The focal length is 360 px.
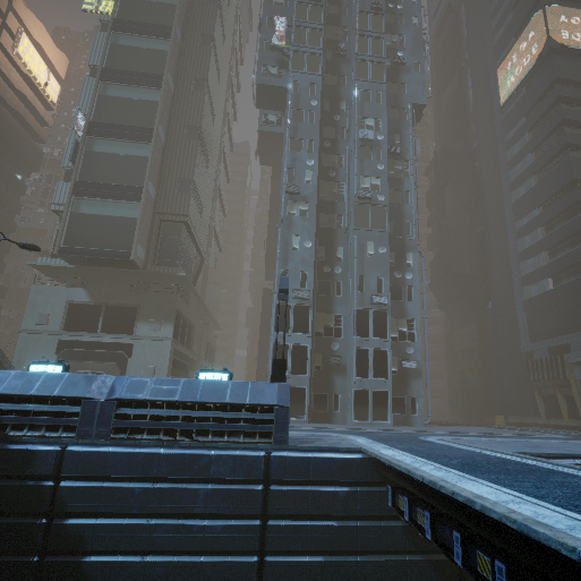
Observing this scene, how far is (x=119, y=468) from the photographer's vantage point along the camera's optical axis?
1069 cm

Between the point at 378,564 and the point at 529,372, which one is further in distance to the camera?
the point at 529,372

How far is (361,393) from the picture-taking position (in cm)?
2550

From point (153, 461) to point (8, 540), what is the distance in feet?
13.4

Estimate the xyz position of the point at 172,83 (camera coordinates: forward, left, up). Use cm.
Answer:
(3789, 1153, 2047)

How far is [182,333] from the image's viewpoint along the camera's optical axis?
1406 inches

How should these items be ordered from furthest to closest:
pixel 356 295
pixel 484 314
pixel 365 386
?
pixel 484 314 > pixel 356 295 > pixel 365 386

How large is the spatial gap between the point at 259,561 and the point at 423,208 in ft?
234

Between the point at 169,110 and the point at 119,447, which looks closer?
the point at 119,447

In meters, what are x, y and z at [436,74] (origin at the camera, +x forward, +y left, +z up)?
(60.12, -24.25, 35.50)

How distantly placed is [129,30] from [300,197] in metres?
25.1

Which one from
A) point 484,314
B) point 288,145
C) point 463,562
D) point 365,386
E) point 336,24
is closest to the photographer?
point 463,562

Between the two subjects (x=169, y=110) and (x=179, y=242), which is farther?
(x=169, y=110)

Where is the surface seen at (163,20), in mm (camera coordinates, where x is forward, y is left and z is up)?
(38291, 12434, 26672)

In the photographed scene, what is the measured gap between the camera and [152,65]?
36.6 metres

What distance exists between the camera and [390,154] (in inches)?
1317

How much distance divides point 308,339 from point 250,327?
53470 millimetres

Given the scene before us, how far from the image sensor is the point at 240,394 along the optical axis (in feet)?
39.9

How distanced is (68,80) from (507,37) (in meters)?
84.6

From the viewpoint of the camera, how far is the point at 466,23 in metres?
52.3

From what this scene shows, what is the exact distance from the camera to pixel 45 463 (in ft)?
34.9

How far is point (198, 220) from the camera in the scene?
39.2 meters

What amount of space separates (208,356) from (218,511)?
135 ft
